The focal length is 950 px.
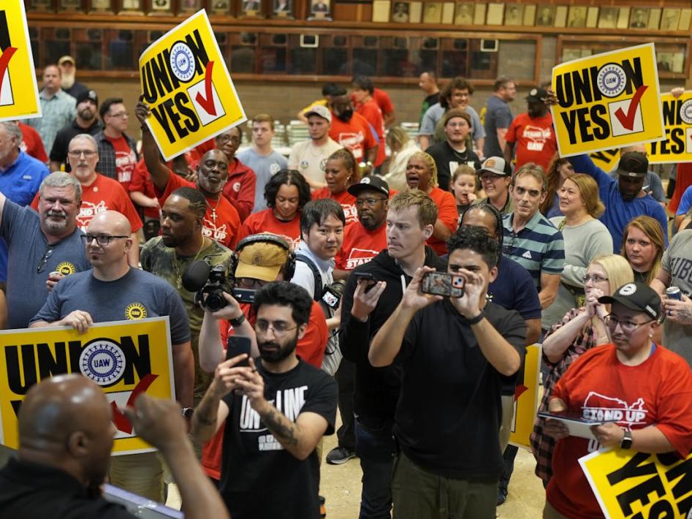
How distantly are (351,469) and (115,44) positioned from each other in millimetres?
11425

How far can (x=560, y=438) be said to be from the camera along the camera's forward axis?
3.96 meters

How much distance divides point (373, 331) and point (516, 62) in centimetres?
1313

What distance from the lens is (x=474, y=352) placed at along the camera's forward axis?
386cm

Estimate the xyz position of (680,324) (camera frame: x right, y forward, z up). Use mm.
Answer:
(1843, 5291, -356)

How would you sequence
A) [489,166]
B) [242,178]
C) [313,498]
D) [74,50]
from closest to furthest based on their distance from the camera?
[313,498] < [489,166] < [242,178] < [74,50]

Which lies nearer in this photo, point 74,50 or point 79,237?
point 79,237

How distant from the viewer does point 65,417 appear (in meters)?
2.37

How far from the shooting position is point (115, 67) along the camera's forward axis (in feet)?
51.6

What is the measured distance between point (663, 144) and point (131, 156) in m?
5.09

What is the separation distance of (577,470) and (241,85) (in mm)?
13183

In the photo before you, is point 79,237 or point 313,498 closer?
point 313,498

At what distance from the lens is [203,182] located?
6.57m

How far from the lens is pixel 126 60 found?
51.5ft

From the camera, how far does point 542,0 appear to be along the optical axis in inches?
654

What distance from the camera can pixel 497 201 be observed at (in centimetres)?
664

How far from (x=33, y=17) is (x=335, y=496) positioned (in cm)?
1230

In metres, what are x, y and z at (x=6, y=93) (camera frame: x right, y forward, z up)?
(-2.02, 5.55, 0.99)

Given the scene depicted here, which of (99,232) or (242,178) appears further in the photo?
(242,178)

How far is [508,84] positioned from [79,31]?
730cm

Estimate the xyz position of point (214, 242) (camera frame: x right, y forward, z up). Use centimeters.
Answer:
(-73, 519, 9)

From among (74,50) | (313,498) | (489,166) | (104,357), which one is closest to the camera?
(313,498)

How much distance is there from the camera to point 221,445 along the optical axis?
3662 mm
